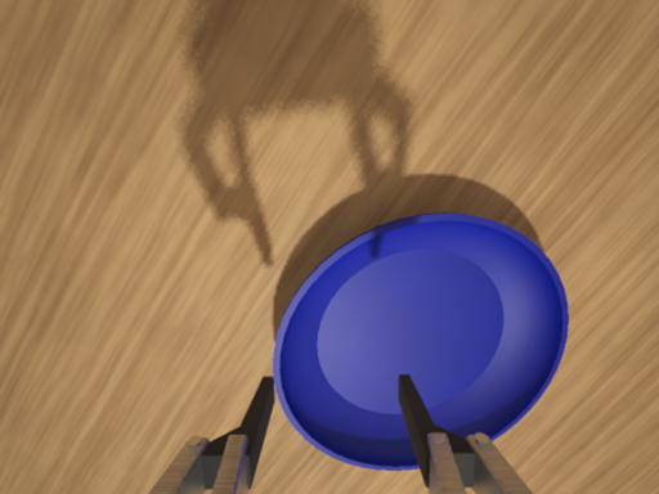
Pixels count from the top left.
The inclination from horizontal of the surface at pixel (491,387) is 30 deg.
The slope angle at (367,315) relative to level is 0 deg.
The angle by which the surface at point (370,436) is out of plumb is 53 deg.
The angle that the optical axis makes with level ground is 70 deg.
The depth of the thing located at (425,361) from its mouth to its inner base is 2.5cm.
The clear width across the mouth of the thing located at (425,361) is 19.3cm.
